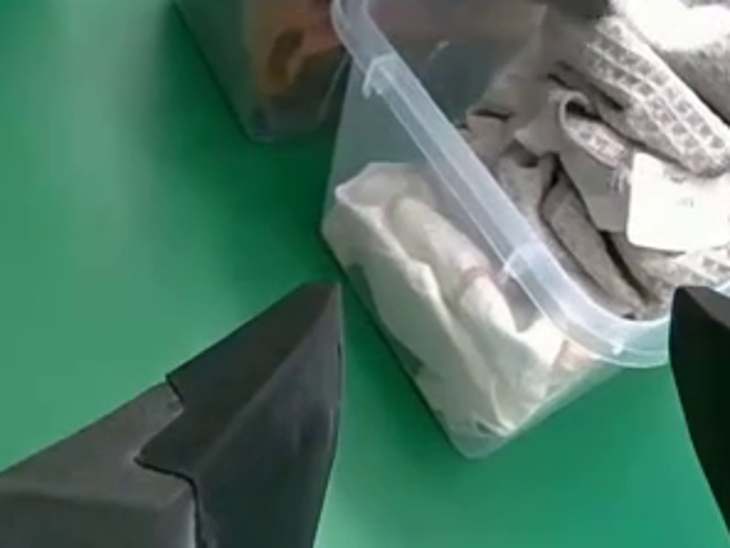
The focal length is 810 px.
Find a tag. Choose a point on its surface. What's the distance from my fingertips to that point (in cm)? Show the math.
Where the fingertips would meet: at (513, 310), depth ≈ 10.9 cm
Tag: at (679, 206), depth ≈ 23.7 cm
Ahead = object depth - fingertip depth = 23.7 - 10.9 = 12.8 cm
Right of the fingertips ≈ 6.1 cm
Down from the fingertips ≈ -0.9 cm
Distance = √(ahead² + right² + down²) = √(12.8² + 6.1² + (-0.9)²) = 14.2 cm
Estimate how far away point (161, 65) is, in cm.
40.3
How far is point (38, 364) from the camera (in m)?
0.289
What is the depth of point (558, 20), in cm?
26.7
